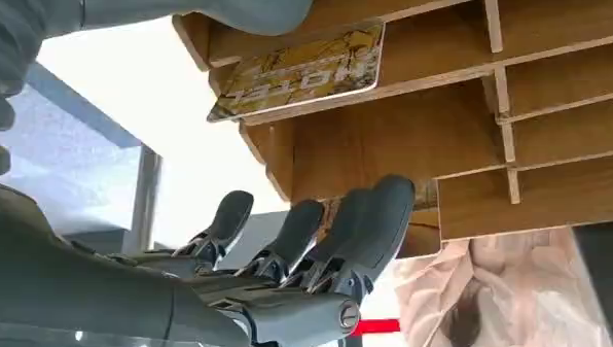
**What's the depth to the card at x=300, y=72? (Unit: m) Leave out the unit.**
0.143

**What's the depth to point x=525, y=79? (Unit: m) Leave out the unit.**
0.172

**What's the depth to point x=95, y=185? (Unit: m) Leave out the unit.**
2.269

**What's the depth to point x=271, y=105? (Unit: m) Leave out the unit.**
0.134

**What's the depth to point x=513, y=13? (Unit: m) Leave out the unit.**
0.159

